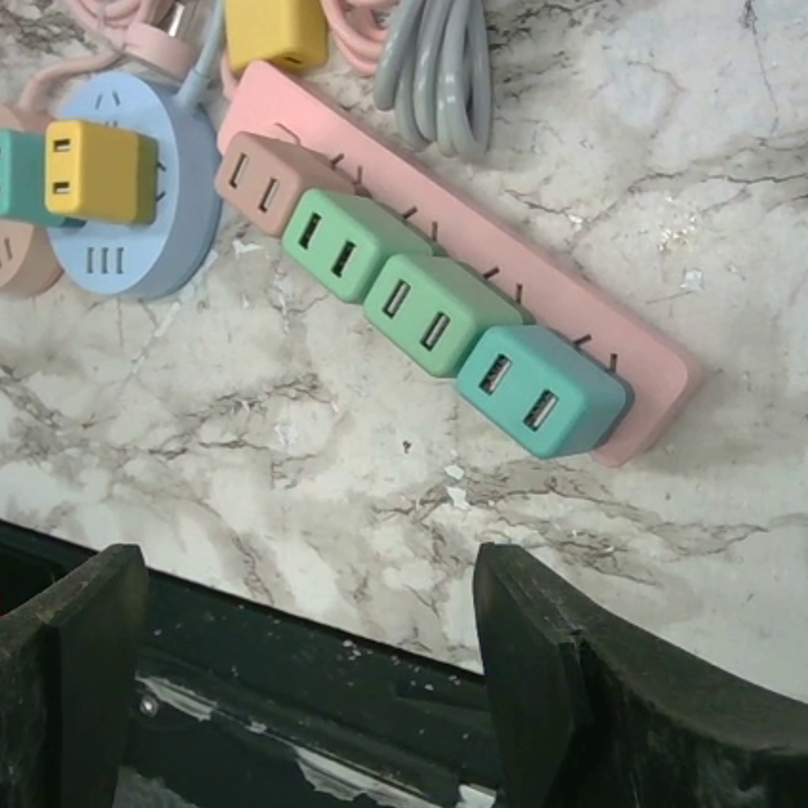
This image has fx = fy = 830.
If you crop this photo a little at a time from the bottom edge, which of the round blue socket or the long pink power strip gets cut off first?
The round blue socket
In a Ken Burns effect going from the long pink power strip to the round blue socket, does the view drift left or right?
Left
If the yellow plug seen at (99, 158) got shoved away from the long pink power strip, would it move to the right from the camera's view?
No
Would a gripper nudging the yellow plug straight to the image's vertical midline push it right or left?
Right
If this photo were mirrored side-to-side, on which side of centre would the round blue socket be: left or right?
Right
